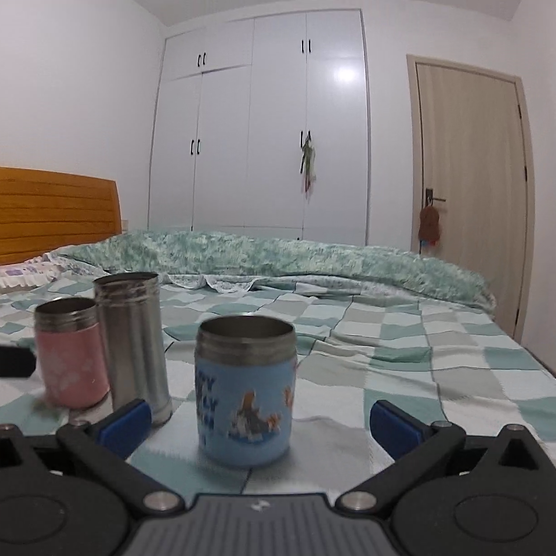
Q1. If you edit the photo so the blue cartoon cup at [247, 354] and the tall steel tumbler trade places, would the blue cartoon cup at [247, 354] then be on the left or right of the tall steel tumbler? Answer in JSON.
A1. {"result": "left"}

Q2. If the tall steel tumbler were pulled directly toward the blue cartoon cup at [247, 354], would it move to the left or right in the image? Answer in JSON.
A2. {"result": "right"}

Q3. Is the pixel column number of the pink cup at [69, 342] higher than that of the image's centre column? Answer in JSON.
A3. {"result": "no"}

